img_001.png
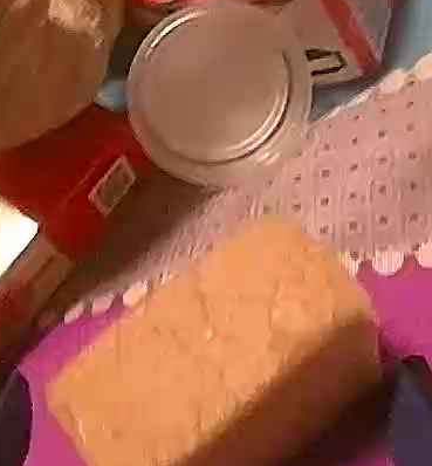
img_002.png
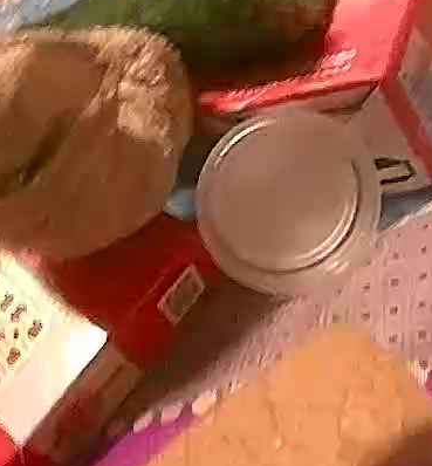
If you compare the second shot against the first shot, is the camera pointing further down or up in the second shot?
up

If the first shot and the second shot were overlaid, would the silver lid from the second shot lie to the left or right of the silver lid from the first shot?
right

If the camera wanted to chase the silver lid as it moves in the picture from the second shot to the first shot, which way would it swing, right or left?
left

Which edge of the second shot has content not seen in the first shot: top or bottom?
top

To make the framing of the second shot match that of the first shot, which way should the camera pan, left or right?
right

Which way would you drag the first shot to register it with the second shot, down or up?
down

